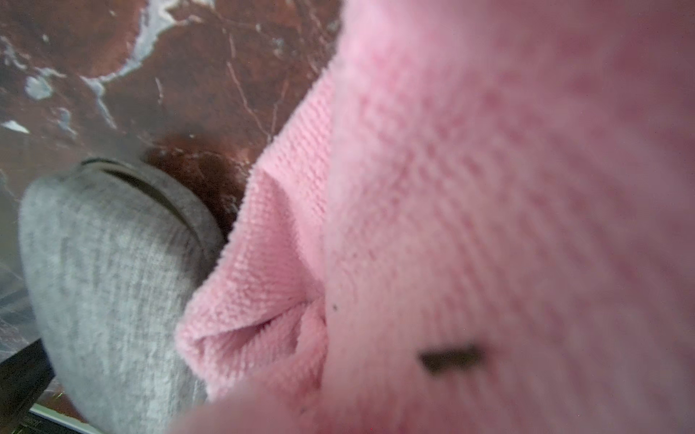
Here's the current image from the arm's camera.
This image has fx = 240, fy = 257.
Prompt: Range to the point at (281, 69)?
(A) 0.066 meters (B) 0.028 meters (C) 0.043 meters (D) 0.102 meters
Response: (A) 0.066 meters

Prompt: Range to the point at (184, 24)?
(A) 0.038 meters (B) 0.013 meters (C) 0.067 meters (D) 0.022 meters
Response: (C) 0.067 meters

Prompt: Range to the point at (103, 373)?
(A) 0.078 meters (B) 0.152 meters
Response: (A) 0.078 meters

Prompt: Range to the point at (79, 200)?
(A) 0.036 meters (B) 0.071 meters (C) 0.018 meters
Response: (B) 0.071 meters

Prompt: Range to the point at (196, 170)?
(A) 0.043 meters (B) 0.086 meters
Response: (B) 0.086 meters

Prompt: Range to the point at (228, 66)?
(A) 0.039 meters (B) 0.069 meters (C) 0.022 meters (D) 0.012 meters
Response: (B) 0.069 meters

